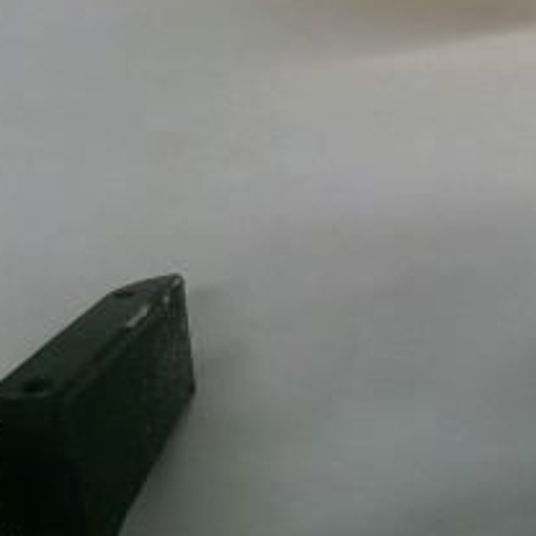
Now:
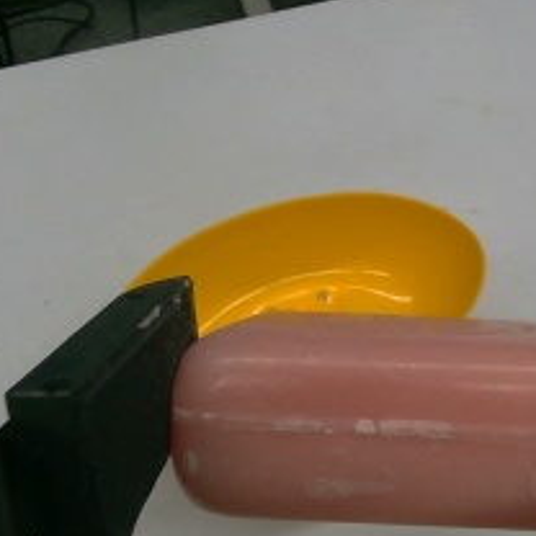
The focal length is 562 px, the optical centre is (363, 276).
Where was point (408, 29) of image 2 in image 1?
out of view
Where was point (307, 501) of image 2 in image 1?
moved
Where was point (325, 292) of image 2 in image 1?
out of view
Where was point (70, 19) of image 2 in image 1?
out of view
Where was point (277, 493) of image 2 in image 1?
moved
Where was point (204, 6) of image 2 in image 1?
out of view
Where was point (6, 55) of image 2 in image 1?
out of view
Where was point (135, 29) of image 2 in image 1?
out of view
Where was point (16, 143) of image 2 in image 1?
out of view
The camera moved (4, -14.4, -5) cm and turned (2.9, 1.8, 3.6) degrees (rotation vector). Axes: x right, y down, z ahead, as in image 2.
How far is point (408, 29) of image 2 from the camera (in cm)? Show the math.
In image 1: out of view, so can't triangulate
Estimated depth ≈ 34.0 cm
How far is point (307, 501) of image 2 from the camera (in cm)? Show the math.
In image 1: it moved, so can't triangulate
Estimated depth ≈ 7.6 cm
